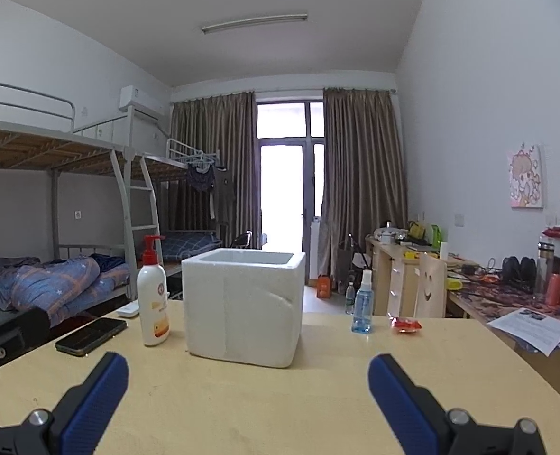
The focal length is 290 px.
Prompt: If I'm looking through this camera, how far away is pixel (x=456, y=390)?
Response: 324 mm

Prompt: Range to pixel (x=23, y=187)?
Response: 1782 mm

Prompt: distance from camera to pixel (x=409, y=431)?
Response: 72 mm

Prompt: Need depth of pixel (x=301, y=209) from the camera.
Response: 4055 mm

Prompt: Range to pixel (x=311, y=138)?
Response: 3994 mm

